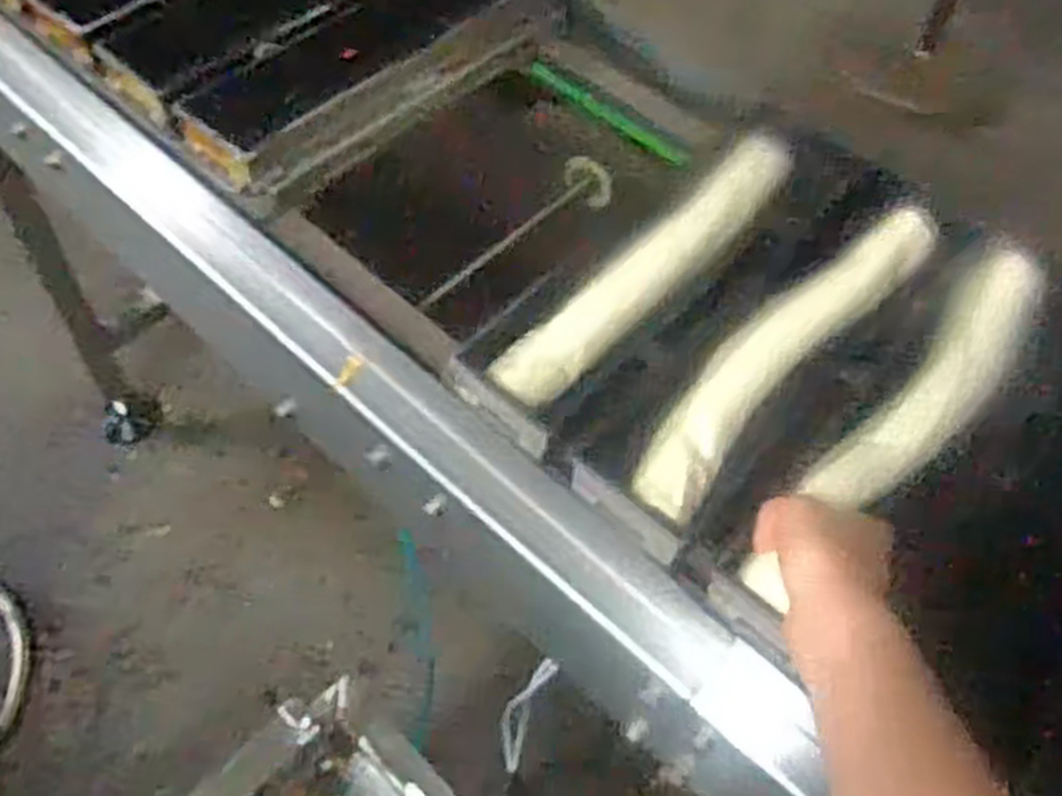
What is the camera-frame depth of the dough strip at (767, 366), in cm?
69.8
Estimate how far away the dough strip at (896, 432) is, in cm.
64.9
